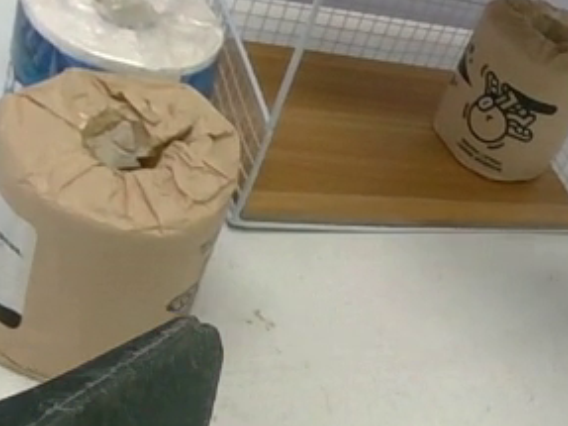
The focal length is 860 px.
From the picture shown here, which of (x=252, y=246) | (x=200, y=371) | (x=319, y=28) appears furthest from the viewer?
(x=319, y=28)

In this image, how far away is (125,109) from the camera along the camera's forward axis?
429 mm

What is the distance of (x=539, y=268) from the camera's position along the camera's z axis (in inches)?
24.59

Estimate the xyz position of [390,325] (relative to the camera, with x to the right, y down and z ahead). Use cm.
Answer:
(6.8, 7.1, 54.0)

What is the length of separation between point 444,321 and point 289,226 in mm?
119

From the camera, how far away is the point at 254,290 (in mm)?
531

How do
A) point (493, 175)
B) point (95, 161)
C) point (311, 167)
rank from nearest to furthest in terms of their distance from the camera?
point (95, 161), point (311, 167), point (493, 175)

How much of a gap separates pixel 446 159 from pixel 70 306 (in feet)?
1.133

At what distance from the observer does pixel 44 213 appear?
38.2 centimetres

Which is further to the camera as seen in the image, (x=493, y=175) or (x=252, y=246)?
(x=493, y=175)

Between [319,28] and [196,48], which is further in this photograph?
[319,28]

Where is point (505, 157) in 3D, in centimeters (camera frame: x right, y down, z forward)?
(17.1, -4.3, 64.7)

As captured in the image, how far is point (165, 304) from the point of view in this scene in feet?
1.391

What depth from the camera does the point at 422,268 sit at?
587mm

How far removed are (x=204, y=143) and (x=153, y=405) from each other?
0.979ft

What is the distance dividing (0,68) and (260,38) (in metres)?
0.194

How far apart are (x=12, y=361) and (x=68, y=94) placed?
130mm

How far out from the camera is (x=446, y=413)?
502 millimetres

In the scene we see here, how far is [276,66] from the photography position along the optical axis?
26.87 inches

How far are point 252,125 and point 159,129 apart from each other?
12.5cm

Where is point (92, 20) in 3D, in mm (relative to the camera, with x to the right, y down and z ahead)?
(-97, -101, 491)

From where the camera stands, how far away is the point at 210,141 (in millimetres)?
420

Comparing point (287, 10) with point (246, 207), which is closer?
point (246, 207)
